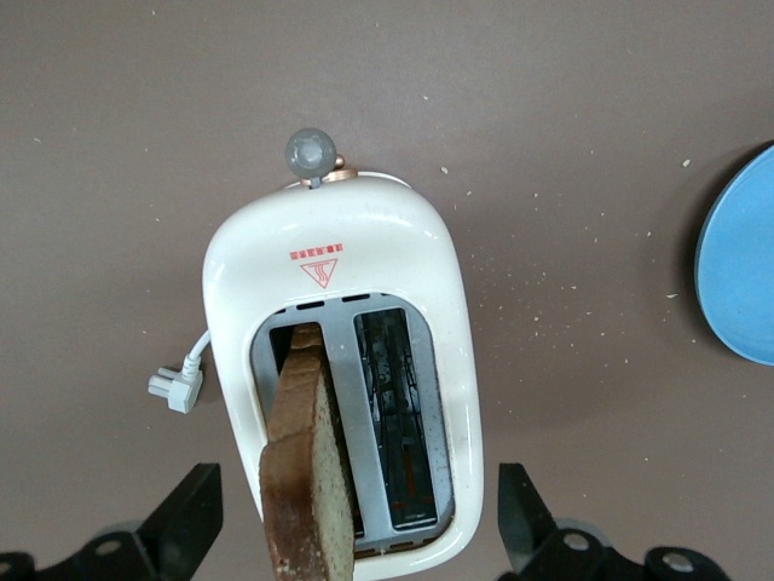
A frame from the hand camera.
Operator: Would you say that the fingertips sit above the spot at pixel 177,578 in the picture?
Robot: Yes.
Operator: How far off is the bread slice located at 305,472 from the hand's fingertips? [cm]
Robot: Distance is 2.6 centimeters.
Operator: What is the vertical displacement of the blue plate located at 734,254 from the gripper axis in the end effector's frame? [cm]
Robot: 7.6 centimeters up in the tool frame.
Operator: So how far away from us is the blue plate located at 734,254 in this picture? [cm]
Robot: It's about 39.0 centimeters away.
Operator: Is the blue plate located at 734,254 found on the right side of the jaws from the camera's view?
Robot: yes
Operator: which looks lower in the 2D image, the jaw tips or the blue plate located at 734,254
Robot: The jaw tips are lower in the 2D image.
